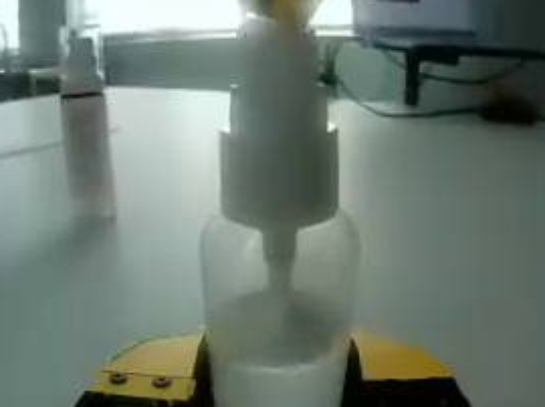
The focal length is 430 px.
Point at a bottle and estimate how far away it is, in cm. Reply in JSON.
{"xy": [279, 254], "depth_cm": 7.6}
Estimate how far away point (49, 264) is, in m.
0.199
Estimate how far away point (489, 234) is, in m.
0.228
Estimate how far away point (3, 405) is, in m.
0.101
